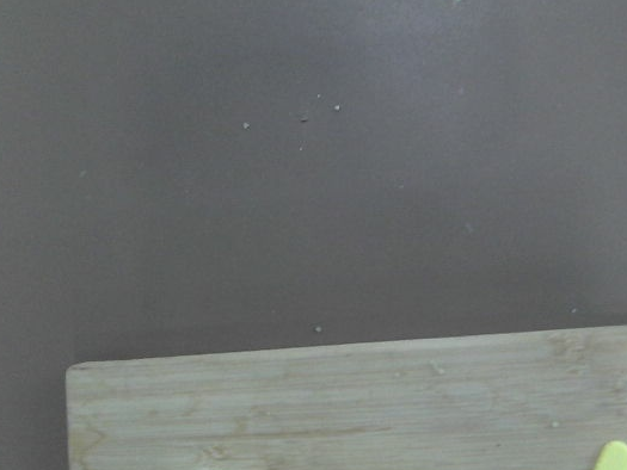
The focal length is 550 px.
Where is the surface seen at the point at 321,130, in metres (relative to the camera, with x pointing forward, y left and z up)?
(0.296, -0.005, 0.056)

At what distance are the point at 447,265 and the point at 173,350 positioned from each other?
150 mm

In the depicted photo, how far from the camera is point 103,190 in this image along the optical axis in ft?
1.013

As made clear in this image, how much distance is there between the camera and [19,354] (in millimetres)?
305

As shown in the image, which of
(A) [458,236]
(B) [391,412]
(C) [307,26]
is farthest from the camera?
(C) [307,26]

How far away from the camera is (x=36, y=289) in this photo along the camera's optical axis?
308 mm

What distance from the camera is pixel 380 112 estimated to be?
0.293 metres

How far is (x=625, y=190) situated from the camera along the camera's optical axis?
0.274 metres

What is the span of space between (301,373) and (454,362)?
0.073 m

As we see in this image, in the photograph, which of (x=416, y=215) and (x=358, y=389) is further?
(x=416, y=215)

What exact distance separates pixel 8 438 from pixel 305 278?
0.182 m

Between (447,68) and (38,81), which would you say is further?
(38,81)

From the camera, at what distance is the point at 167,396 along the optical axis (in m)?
0.275

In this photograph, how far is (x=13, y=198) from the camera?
1.033 ft

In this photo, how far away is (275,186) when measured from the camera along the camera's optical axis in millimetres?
297

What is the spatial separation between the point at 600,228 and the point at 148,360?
0.236 meters

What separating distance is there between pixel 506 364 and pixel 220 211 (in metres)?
0.164

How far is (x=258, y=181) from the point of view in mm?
298

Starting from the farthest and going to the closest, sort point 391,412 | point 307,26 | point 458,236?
point 307,26
point 458,236
point 391,412

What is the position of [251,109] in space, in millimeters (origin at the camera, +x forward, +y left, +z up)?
(302, 34, 69)

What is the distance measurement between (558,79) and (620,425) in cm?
17.2

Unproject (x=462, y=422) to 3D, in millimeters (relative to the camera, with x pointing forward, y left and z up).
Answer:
(256, -70, -88)

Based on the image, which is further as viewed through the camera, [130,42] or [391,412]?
[130,42]
